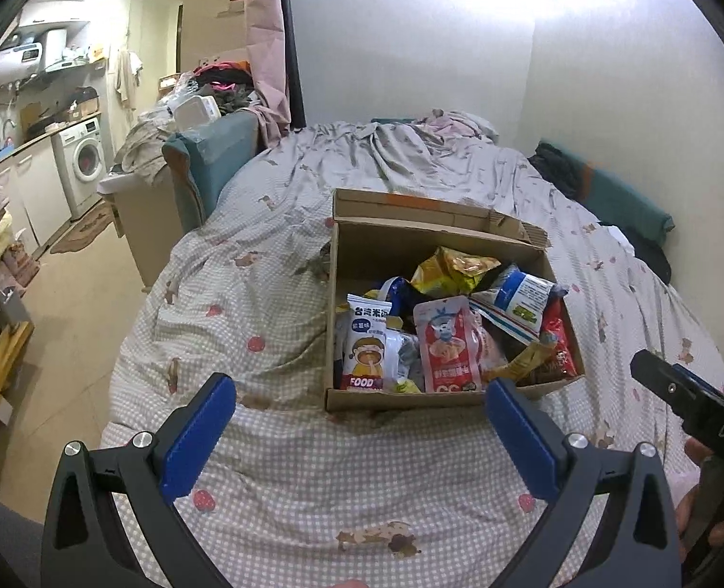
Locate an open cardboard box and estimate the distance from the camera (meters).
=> x=396, y=401, 0.24 m
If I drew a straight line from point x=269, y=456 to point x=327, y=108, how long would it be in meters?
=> 1.64 m.
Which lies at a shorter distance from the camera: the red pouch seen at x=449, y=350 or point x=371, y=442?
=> Point x=371, y=442.
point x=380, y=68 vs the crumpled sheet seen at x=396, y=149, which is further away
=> Point x=380, y=68.
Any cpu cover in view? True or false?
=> False.
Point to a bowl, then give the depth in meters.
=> No bowl in view.
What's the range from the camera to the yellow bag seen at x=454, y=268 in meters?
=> 0.31 m.
